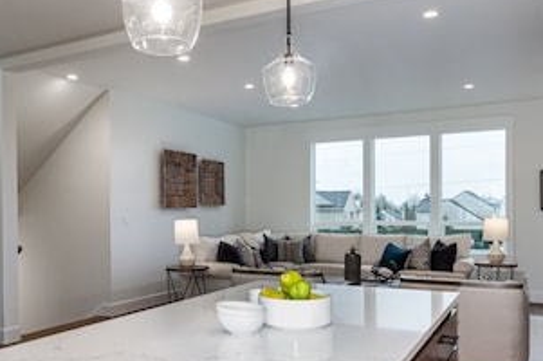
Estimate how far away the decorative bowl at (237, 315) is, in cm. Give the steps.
Edge pixels: (216, 317), (265, 317)
True size ≈ 14.7 cm
Size in pixels = 265 - 216 = 49 px
Focal length ≈ 530 px
Depth = focal length · true size / size in pixels = 530 · 14.7 / 49 = 159.0 cm
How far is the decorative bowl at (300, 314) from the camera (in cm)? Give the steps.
Edge pixels: (264, 314), (331, 311)
True size ≈ 21.2 cm
Size in pixels = √((331 - 264)² + (314 - 311)²) = 67 px
Depth = focal length · true size / size in pixels = 530 · 21.2 / 67 = 167.7 cm
